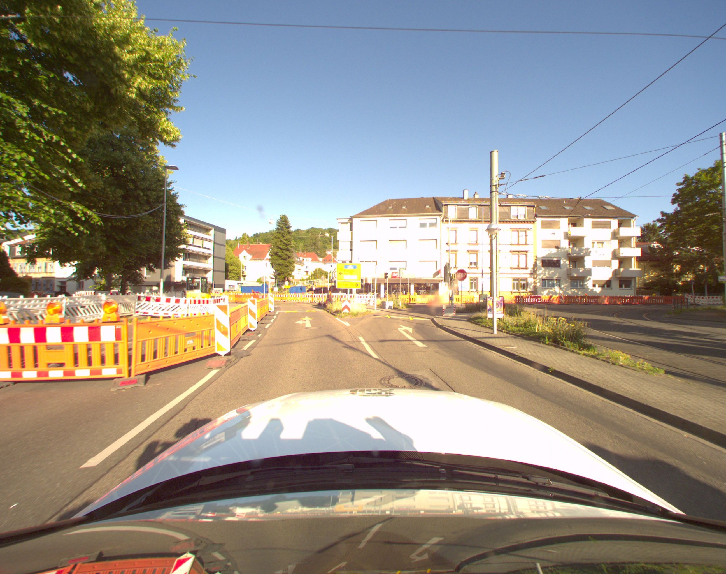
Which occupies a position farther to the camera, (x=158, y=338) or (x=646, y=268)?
(x=646, y=268)

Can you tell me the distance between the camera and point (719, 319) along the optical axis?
15.9 m

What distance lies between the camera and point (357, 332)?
1032 centimetres

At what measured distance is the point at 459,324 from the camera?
11623 millimetres

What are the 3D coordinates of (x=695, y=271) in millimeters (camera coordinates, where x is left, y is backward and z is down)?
(-51795, -43014, -2120)

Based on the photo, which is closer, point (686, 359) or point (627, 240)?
point (686, 359)

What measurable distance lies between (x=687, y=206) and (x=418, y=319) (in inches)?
1261

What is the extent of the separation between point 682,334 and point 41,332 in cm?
1890

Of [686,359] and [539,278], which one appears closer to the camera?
[686,359]

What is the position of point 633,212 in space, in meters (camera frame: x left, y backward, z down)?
(-37.47, -38.35, -10.09)

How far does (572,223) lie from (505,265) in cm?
1216

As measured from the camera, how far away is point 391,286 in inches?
1531

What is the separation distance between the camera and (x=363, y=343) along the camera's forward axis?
8132 millimetres

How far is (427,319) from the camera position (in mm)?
14798

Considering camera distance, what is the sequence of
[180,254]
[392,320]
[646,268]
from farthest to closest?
[646,268], [180,254], [392,320]

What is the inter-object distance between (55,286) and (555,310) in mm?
79156

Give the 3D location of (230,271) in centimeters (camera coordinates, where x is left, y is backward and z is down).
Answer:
(3612, -7109, -368)

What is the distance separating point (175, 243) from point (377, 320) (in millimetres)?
17595

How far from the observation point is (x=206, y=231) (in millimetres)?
52720

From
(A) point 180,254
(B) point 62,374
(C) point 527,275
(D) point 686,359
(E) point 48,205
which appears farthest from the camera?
(C) point 527,275

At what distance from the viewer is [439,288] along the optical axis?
37648 millimetres

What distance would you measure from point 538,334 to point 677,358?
115 inches

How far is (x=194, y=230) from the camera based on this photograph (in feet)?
159
